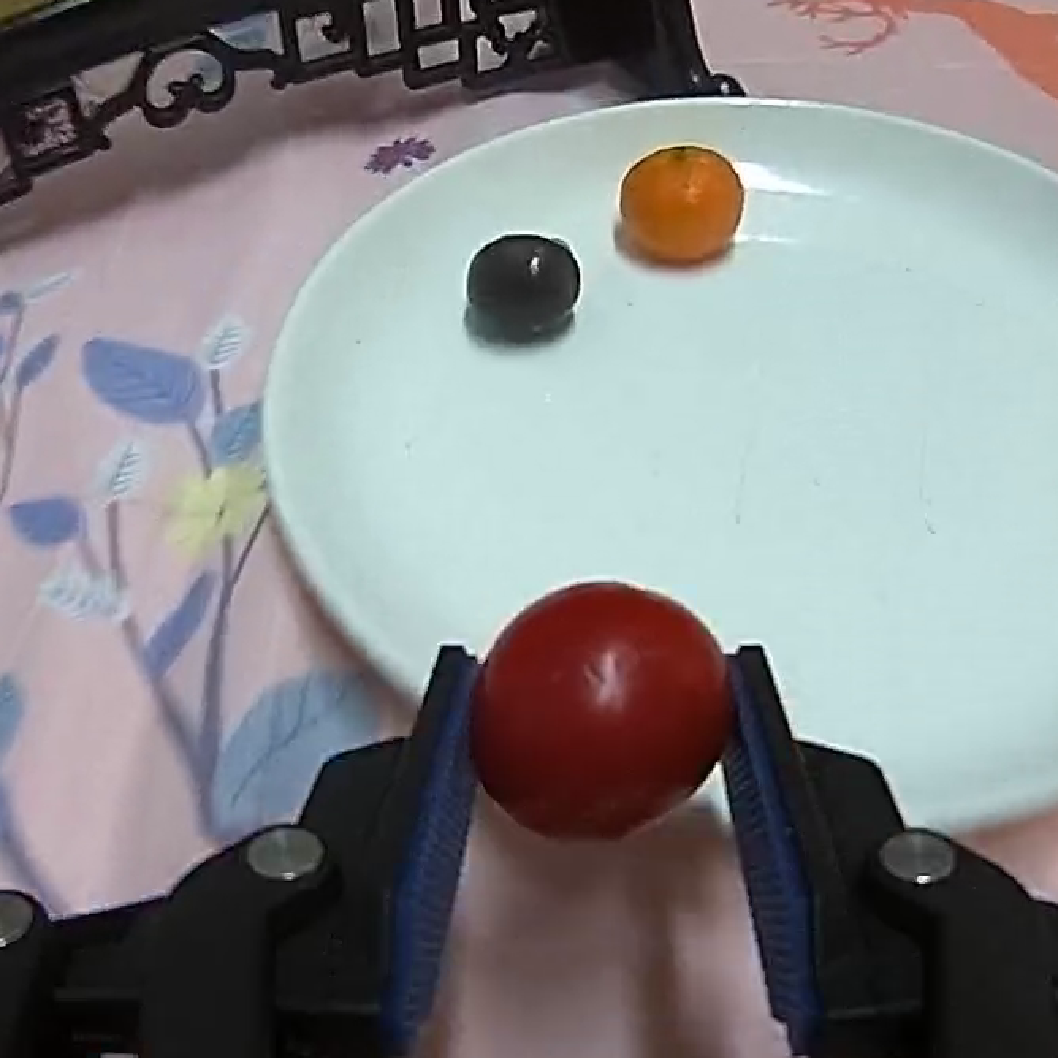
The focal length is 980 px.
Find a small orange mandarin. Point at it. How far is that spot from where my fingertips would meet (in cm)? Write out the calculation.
Where the fingertips would meet: at (592, 676), depth ≈ 13.1 cm
Small orange mandarin: at (680, 205), depth ≈ 28.3 cm
Forward = object depth - fingertip depth = 28.3 - 13.1 = 15.2 cm
Right of the fingertips ≈ 2.6 cm
Down from the fingertips ≈ -9.9 cm
Total distance = √(forward² + right² + down²) = √(15.2² + 2.6² + (-9.9)²) = 18.3 cm
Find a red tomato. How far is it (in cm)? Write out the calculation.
Pixel: (601, 707)
Edges: (472, 711), (734, 711)
Apparent size = 734 - 472 = 262 px
Actual size ≈ 3.0 cm
Depth = focal length · actual size / apparent size = 980 · 3.0 / 262 = 11.2 cm
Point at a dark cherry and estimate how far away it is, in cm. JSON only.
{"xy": [521, 287], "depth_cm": 25.7}
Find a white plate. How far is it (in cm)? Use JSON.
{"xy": [914, 498], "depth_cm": 22.9}
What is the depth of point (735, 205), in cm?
28.8
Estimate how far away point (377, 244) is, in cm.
26.7
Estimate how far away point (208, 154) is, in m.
0.356
